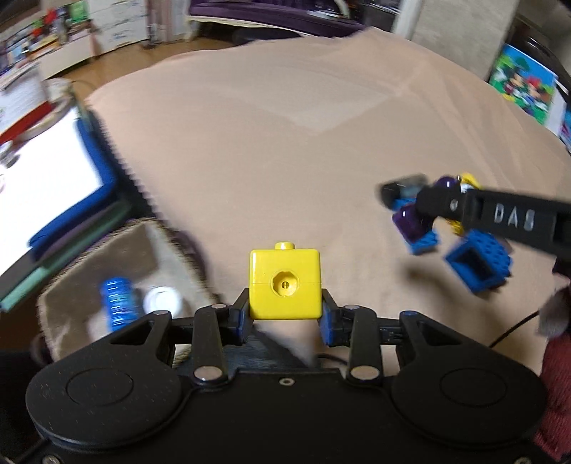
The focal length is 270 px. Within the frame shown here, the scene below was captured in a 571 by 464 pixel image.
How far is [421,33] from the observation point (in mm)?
696

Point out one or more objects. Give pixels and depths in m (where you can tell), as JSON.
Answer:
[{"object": "box", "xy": [71, 286], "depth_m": 0.271}, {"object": "purple plug", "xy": [410, 223]}, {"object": "blue bottle", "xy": [118, 303], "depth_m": 0.293}, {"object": "blue plate", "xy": [425, 243]}, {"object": "white cap", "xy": [162, 300], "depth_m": 0.316}, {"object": "hollow blue block", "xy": [478, 264], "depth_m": 0.229}]

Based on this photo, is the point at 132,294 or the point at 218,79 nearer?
the point at 132,294

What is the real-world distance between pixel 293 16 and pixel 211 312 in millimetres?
1767

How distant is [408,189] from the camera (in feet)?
0.952

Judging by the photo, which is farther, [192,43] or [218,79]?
[192,43]

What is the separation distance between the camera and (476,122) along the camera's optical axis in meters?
0.478

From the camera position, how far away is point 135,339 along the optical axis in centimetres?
7.9

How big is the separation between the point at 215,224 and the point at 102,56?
271.7 centimetres

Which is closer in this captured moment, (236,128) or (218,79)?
(236,128)

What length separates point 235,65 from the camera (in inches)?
21.84

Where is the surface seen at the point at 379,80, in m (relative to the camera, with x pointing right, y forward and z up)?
(0.222, 0.544, 0.368)

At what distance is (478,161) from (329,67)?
17.16 inches

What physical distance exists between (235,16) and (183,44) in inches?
26.27

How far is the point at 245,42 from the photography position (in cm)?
107.2

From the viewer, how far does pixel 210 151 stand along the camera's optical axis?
1.139 ft

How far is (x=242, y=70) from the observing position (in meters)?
0.534

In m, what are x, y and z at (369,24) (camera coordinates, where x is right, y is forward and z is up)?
(0.429, 1.042, 1.098)
